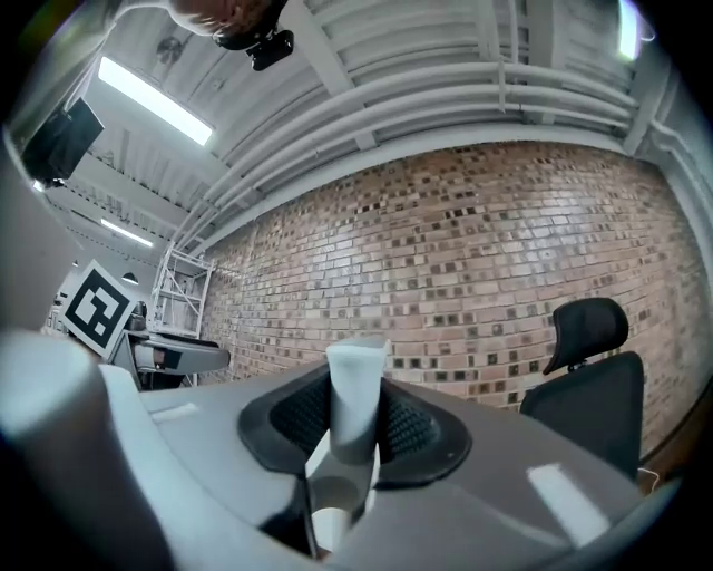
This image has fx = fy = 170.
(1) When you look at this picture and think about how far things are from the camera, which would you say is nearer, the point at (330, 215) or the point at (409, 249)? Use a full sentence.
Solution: Out of the point at (330, 215) and the point at (409, 249), closest to the camera is the point at (409, 249).
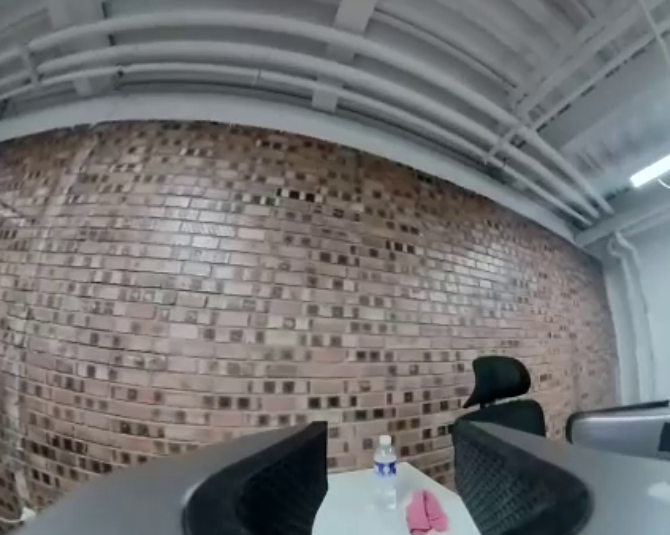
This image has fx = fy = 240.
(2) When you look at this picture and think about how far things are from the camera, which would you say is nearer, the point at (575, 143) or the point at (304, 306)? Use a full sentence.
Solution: Out of the point at (575, 143) and the point at (304, 306), closest to the camera is the point at (304, 306).
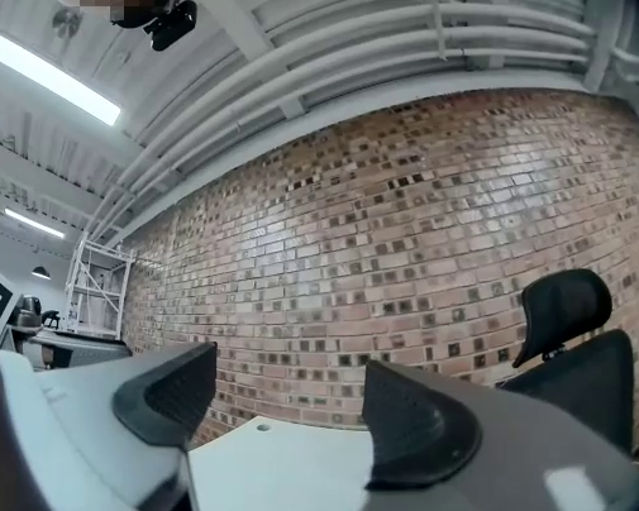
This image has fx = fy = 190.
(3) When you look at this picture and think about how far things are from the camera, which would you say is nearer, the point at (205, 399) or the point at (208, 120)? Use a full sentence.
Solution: Out of the point at (205, 399) and the point at (208, 120), closest to the camera is the point at (205, 399).
